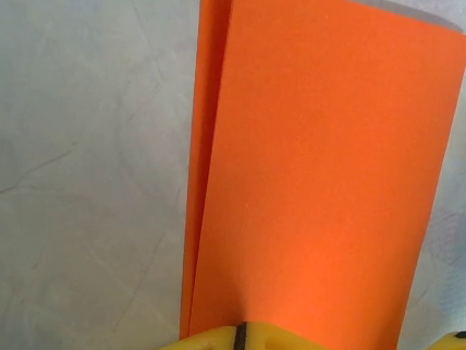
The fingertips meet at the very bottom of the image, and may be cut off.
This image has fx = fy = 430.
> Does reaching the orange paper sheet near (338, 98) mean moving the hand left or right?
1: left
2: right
2
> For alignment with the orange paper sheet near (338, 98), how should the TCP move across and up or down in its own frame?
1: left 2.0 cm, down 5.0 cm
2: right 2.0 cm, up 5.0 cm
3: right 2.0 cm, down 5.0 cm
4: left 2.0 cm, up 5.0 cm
2
